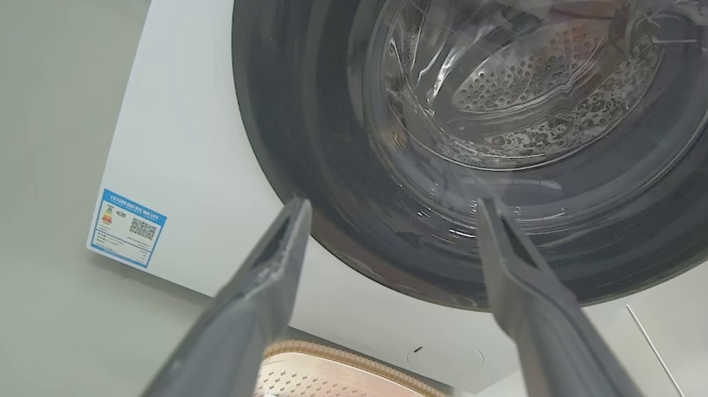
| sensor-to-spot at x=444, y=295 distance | 0.448 metres |
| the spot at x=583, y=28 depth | 0.331 metres |
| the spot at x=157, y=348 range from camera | 0.523 metres |
